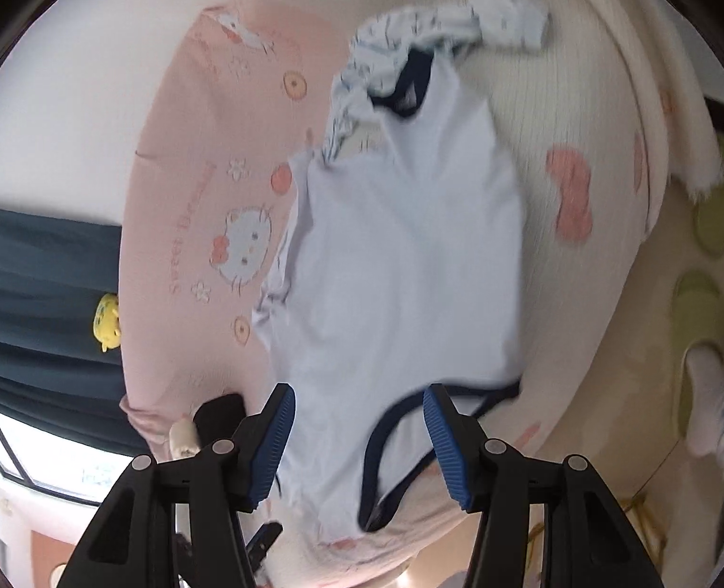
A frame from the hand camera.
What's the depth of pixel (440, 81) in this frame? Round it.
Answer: 18 cm
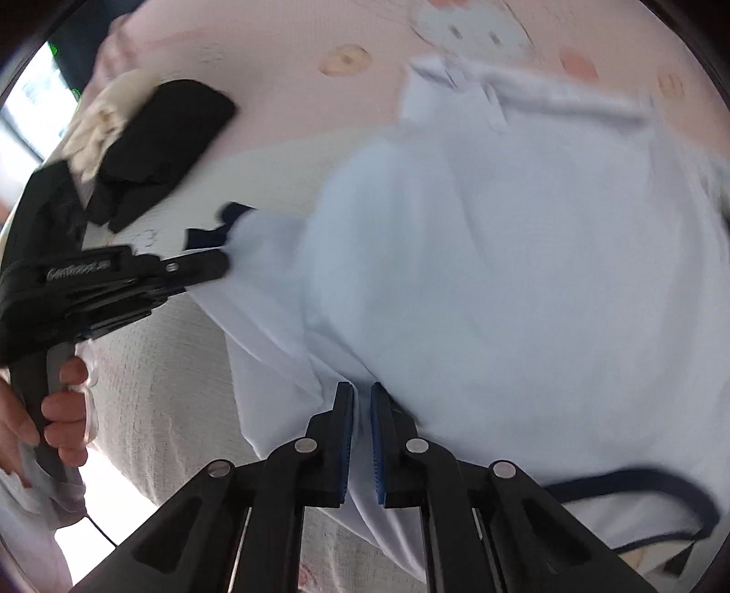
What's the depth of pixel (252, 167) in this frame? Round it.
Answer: 22 cm
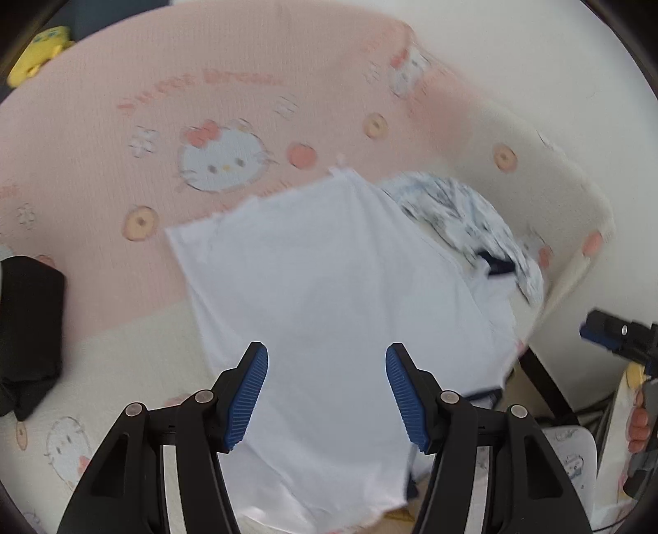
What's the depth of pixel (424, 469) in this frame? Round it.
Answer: 20 cm
